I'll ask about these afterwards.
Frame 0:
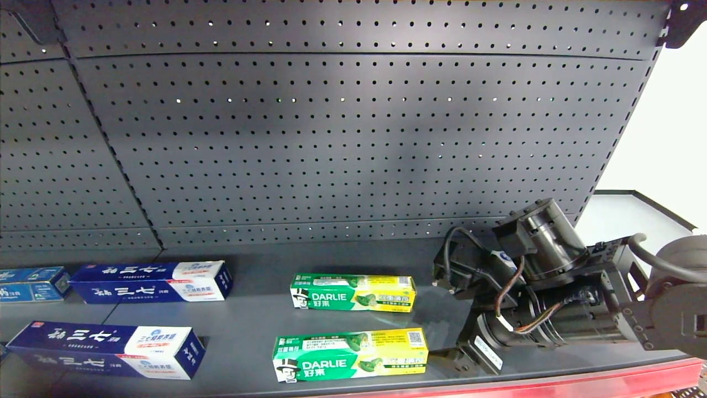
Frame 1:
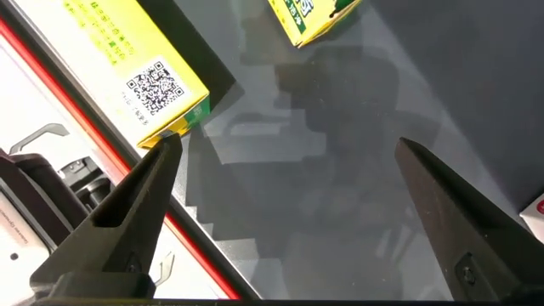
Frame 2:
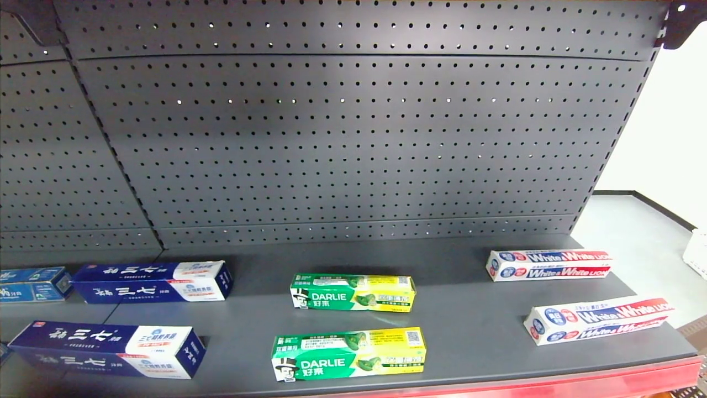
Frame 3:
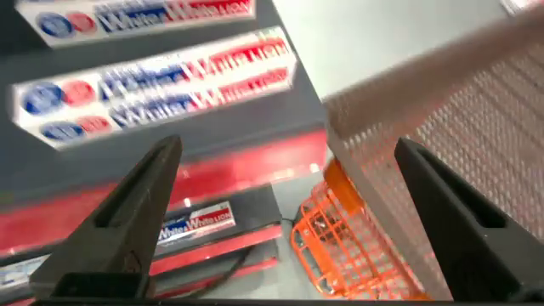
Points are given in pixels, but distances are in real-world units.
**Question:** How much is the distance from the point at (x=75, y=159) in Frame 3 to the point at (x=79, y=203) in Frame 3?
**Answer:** 1.5 inches

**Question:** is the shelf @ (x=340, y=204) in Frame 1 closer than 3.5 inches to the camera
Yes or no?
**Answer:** no

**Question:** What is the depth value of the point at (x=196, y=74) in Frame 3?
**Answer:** 8.9 inches

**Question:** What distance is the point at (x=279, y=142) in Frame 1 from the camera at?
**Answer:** 6.4 inches

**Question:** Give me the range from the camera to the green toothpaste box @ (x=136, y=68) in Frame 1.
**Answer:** 4.0 inches

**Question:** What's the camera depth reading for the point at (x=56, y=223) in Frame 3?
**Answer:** 9.3 inches

